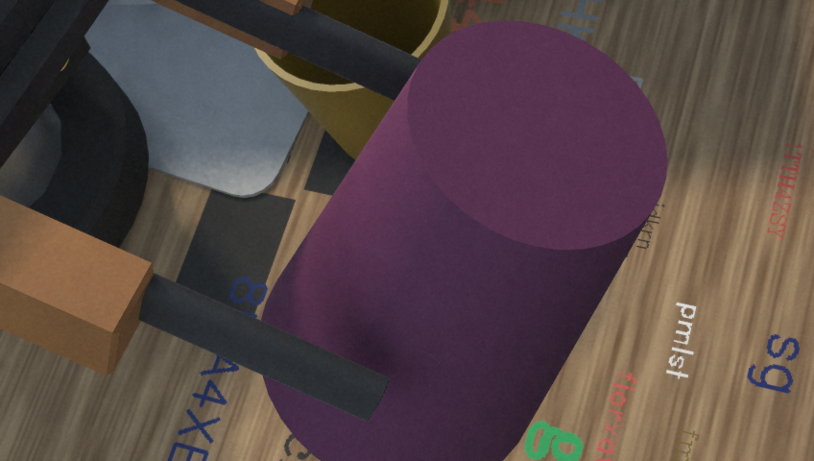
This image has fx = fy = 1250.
With the cup near (471, 243) set to zero depth, the spot at pixel (382, 422) sits at 4.9 centimeters.
From where the picture was taken, the spot at pixel (56, 171) is about 56.3 centimeters away.
From the viewpoint of this photo, the spot at pixel (730, 168) is 54.3 centimeters away.
